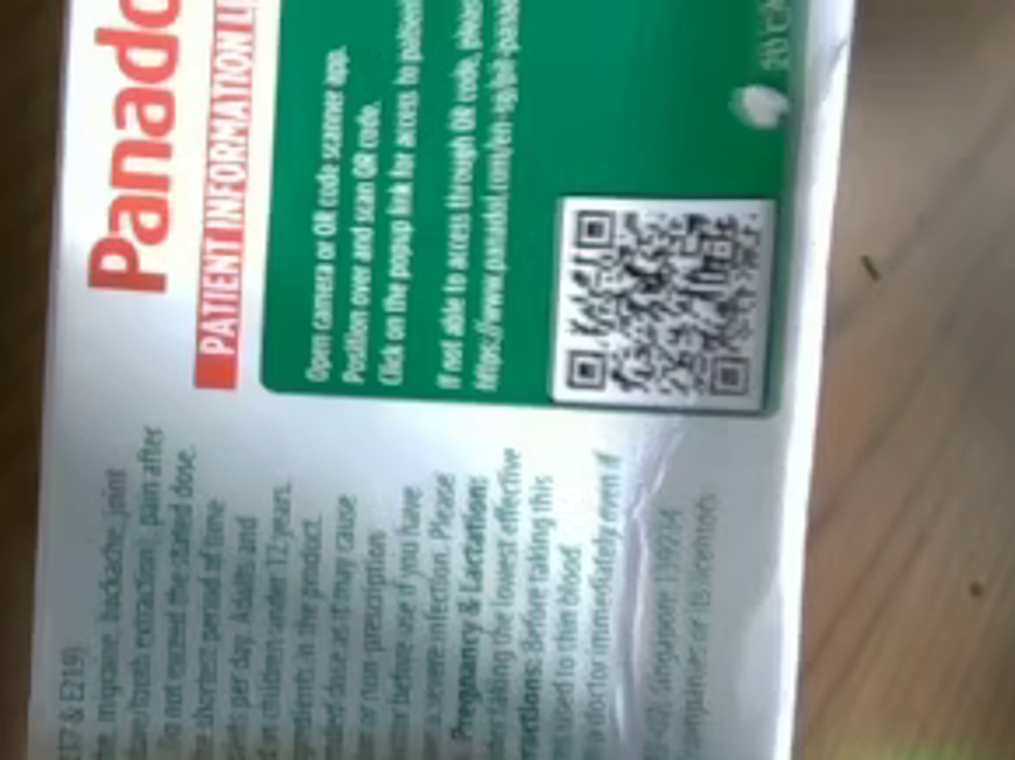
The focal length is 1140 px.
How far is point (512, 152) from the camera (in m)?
0.066
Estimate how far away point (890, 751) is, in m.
0.232
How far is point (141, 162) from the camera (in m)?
0.068
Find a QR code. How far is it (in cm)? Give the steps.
Position in the image: (663, 257)
Opposite edges: (560, 298), (773, 307)
Size in the image = √((773 − 560)² + (307 − 298)²) = 213 px
True size ≈ 1.3 cm
Distance from the camera = focal length × true size / size in the image = 1140 × 1.3 / 213 = 7.0 cm
